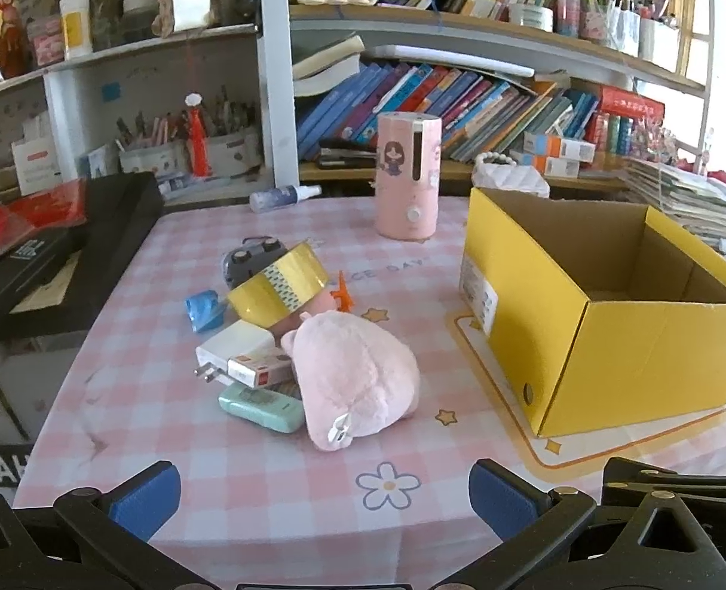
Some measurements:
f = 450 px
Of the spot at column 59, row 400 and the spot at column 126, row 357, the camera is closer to the spot at column 59, row 400.
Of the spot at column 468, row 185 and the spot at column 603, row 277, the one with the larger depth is the spot at column 468, row 185.
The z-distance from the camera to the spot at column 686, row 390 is 301 millimeters.
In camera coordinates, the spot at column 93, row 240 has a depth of 524 millimeters.
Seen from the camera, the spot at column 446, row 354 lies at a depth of 382 millimeters.
